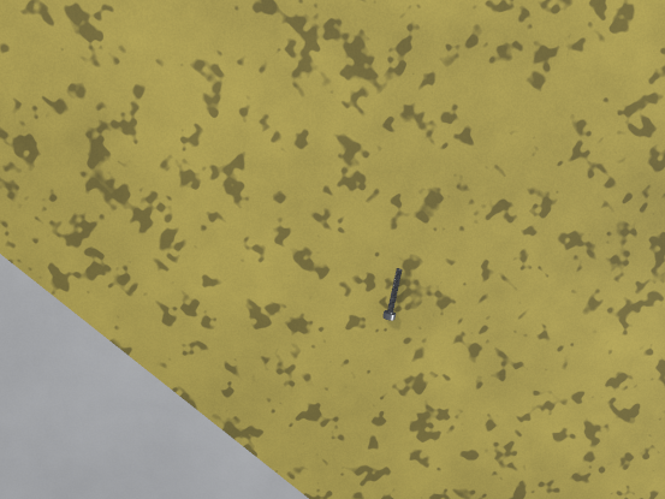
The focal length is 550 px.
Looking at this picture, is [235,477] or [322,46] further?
[235,477]

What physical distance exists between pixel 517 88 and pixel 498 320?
0.103 metres

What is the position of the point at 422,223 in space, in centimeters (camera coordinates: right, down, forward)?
(4.0, -1.2, 24.3)

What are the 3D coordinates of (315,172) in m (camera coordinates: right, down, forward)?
(-0.007, -0.033, 0.241)

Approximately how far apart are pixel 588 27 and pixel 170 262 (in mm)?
206

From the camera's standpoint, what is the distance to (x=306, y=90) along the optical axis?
235 millimetres

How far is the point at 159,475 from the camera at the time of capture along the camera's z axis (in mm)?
273

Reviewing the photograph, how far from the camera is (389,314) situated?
246mm

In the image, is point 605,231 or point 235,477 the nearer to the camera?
point 605,231

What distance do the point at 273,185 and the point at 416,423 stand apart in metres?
0.132

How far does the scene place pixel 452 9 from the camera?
226 mm

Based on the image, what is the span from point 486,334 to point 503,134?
91 mm

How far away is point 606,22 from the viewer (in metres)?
0.223

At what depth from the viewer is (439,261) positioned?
246mm

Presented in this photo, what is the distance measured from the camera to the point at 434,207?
0.791 feet

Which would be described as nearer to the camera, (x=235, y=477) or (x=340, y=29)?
(x=340, y=29)

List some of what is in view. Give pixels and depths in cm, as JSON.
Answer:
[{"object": "bolt", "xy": [393, 296], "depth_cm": 24.6}]

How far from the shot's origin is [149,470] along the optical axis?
0.894 ft
